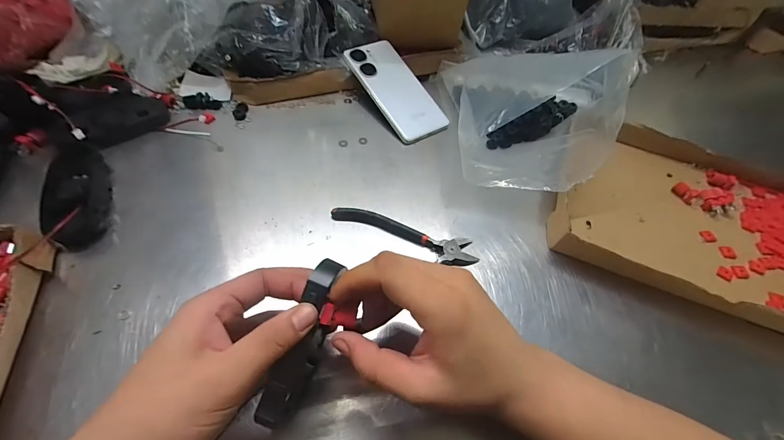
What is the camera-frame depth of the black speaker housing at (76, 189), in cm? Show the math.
Opposite edges: (76, 142), (76, 251)
Actual size parallel to the image plane ≈ 10.7 cm
Size in pixels = 251 - 142 = 109 px
Focal length ≈ 350 px
Depth = focal length · actual size / size in pixels = 350 · 10.7 / 109 = 34.4 cm
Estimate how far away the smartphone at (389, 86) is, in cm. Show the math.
Opposite edges: (362, 45), (428, 136)
Actual size parallel to the image plane ≈ 15.1 cm
Size in pixels = √((428 - 362)² + (136 - 45)²) = 112 px
Depth = focal length · actual size / size in pixels = 350 · 15.1 / 112 = 47.2 cm
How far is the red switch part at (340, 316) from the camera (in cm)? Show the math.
Opposite edges: (321, 312), (356, 323)
Actual size parallel to the image plane ≈ 2.4 cm
Size in pixels = √((356 - 321)² + (323 - 312)²) = 37 px
Depth = focal length · actual size / size in pixels = 350 · 2.4 / 37 = 22.7 cm
